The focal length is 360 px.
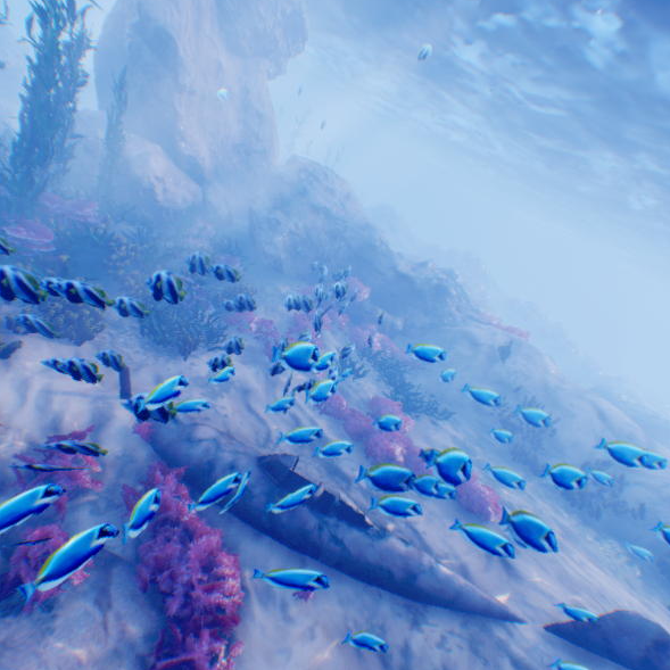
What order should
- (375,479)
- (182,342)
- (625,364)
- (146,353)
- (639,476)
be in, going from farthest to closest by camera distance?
1. (625,364)
2. (639,476)
3. (182,342)
4. (146,353)
5. (375,479)

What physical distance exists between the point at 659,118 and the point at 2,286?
19.8m

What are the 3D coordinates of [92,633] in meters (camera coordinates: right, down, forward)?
(-3.09, 3.80, 4.53)

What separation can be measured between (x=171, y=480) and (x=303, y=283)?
12.2 meters

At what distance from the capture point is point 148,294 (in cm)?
1089

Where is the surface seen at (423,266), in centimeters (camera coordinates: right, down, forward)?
(496, -384, 2066)

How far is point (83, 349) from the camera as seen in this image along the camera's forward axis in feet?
28.1

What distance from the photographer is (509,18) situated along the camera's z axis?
1262 cm

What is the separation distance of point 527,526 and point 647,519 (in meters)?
10.8

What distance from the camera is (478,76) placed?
61.0 ft

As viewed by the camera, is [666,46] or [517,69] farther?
[517,69]

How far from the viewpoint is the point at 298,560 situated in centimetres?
650

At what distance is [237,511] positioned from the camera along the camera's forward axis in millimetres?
6912

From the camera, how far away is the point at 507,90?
18.3 meters

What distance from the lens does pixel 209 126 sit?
17449 mm

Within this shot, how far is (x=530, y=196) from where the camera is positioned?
43.8m

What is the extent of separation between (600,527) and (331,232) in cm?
1571

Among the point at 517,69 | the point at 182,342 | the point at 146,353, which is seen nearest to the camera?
the point at 146,353

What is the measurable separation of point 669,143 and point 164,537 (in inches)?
852

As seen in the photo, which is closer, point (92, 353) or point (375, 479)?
point (375, 479)

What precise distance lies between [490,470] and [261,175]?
1928 centimetres

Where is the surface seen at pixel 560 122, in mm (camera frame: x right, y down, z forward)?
(11284, -10689, 18672)
